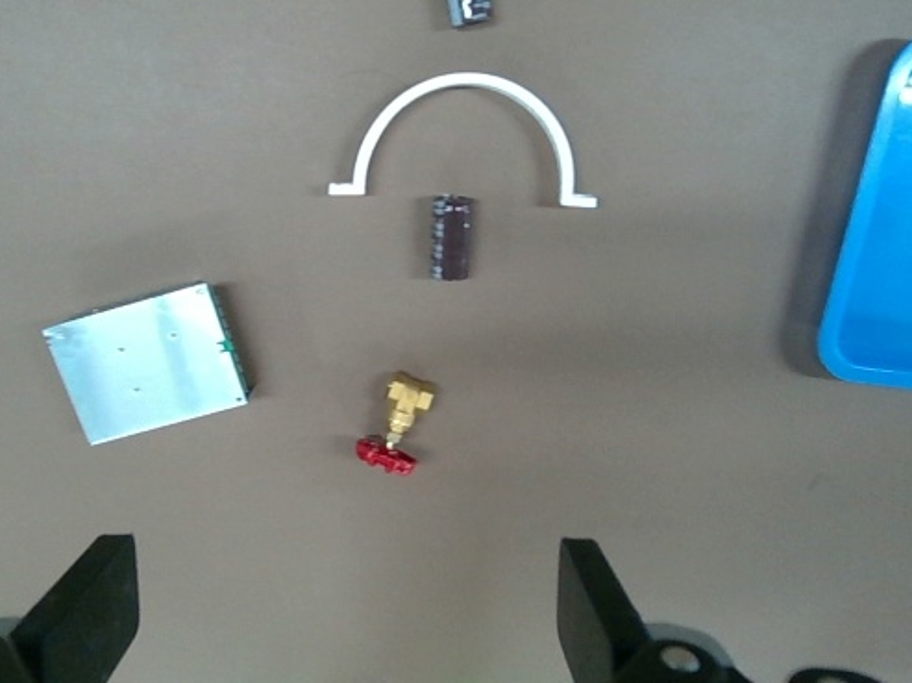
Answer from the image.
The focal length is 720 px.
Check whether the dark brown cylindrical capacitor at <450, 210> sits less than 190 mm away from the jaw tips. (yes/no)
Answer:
no
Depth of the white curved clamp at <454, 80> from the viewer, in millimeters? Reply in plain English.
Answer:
Depth: 511 mm.
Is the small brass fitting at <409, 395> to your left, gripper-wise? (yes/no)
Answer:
no
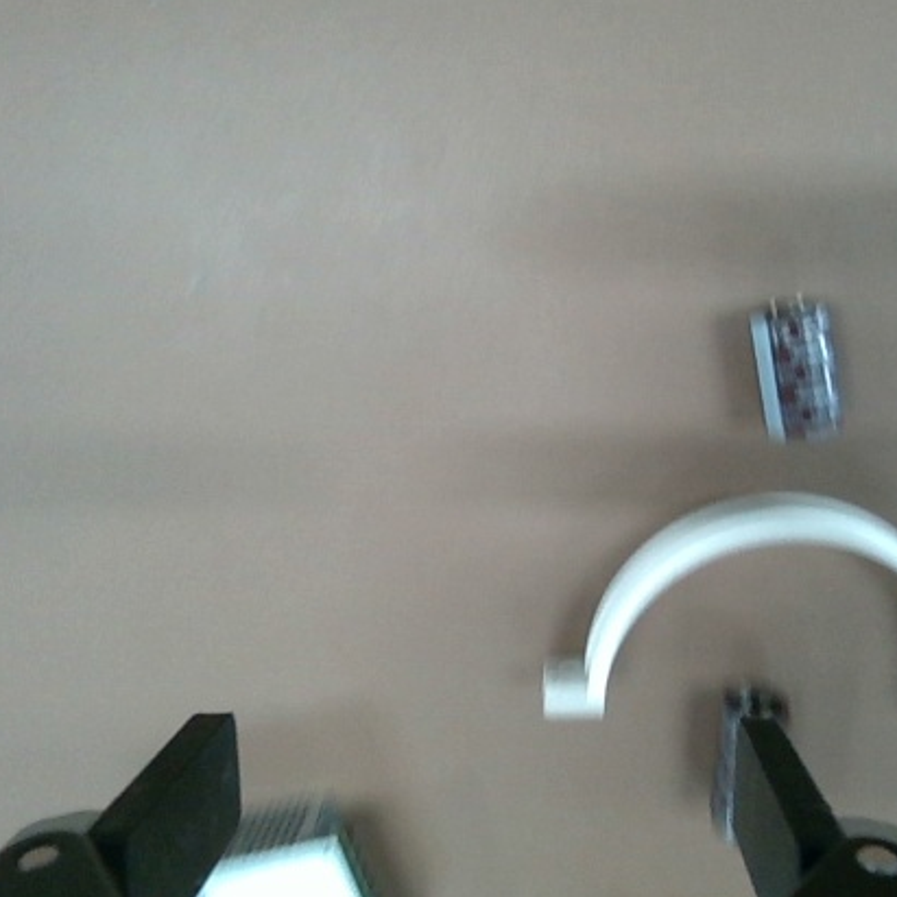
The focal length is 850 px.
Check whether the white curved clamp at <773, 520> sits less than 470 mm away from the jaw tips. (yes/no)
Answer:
yes
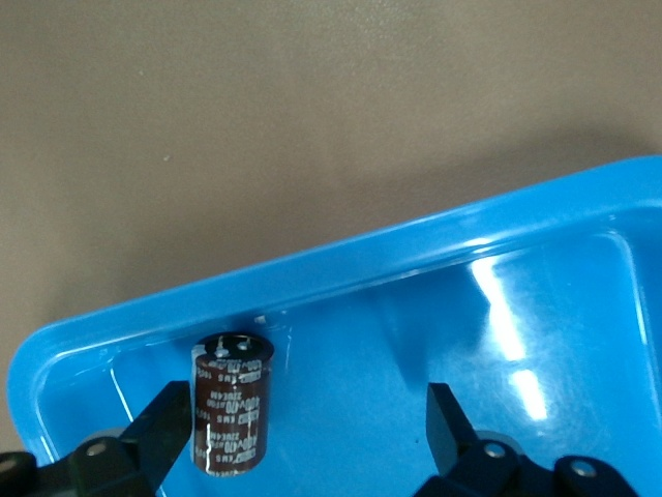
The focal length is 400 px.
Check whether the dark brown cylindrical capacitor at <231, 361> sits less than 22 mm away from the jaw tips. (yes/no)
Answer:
no
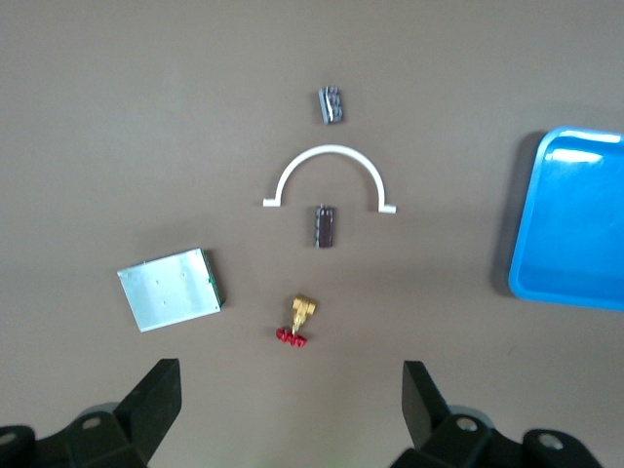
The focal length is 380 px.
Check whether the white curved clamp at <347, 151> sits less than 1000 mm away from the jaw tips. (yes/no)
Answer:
yes
